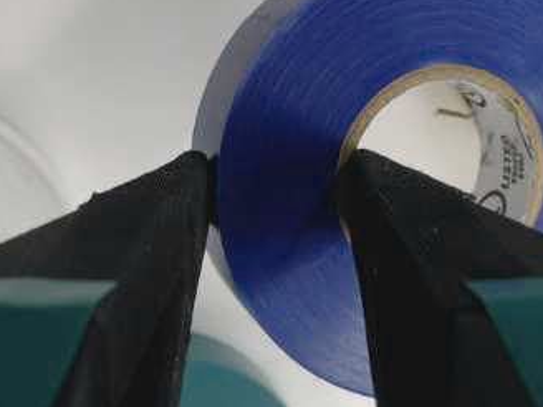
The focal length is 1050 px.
From the lens, the spot at (523, 95) is about 14.3cm away.
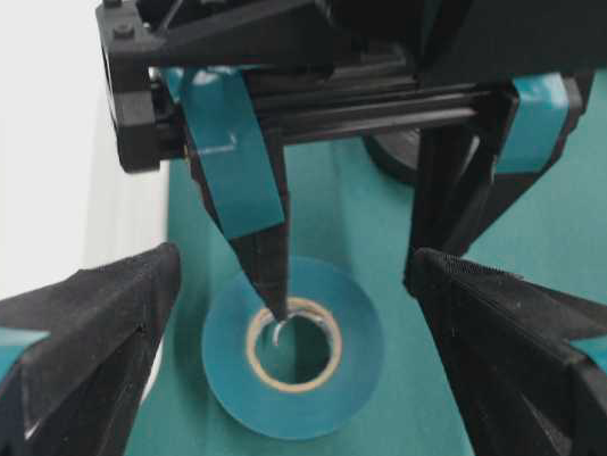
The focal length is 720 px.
From the lens, the spot at (25, 289) is about 29.8cm away.
